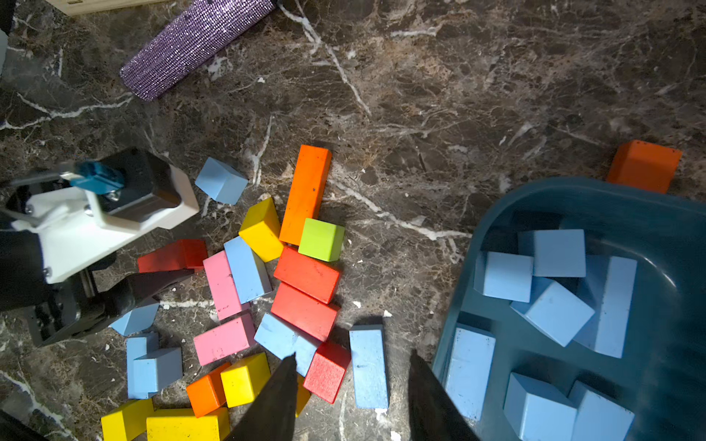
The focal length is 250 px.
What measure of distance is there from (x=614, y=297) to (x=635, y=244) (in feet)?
0.161

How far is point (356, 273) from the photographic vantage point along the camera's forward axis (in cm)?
23.2

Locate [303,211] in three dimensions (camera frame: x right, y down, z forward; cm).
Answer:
(-4.4, -1.4, 23.3)

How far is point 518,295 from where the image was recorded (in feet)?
0.566

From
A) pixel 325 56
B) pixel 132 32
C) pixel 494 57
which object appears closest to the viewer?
pixel 494 57

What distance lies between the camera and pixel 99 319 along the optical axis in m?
0.170

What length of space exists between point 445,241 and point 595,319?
10.6cm

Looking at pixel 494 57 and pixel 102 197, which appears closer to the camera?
pixel 102 197

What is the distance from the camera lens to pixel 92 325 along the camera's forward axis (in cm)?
17.0

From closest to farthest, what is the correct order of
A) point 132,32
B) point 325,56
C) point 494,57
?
point 494,57
point 325,56
point 132,32

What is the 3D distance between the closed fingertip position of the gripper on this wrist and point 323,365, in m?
0.126

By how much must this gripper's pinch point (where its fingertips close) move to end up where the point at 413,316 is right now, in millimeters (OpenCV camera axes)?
(56, 23, 123)

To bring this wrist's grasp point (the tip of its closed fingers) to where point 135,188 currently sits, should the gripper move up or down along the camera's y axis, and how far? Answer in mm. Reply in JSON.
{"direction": "up", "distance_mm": 71}

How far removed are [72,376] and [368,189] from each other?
0.425 m

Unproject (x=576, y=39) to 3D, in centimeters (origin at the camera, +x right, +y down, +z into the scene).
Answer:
(18.5, -14.3, 20.2)

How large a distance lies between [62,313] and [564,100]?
389mm

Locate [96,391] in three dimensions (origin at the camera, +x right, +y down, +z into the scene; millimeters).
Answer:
(-305, 185, 297)

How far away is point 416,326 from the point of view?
21.7 centimetres

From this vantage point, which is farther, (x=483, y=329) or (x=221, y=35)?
(x=221, y=35)

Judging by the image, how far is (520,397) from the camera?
0.175 metres

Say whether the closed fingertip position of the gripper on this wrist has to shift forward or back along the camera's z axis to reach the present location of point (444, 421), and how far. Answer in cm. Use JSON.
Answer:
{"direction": "back", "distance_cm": 3.2}

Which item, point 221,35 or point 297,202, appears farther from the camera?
point 221,35

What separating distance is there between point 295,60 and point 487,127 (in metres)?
0.200

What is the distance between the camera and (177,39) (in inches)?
9.97

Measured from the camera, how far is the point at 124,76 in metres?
0.269

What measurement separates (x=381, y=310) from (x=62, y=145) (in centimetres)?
46.7

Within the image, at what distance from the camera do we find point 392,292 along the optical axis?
8.81 inches
